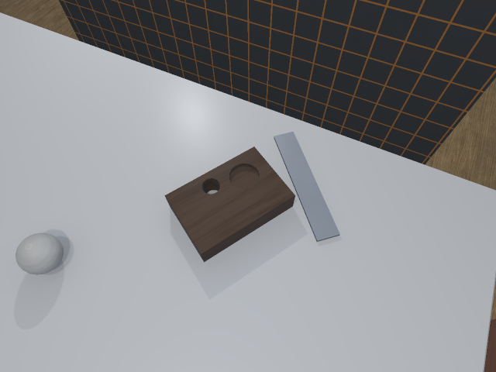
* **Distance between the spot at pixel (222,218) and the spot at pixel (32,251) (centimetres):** 19
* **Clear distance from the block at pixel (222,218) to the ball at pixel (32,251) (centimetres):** 12
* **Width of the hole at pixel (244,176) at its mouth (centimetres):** 4
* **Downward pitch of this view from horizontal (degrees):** 60
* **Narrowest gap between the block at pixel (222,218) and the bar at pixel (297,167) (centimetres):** 1
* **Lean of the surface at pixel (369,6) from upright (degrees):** 0
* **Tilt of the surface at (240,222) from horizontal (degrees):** 1
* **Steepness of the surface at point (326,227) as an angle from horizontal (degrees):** 0
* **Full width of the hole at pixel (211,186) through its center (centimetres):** 2
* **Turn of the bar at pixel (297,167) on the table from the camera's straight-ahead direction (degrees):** 15
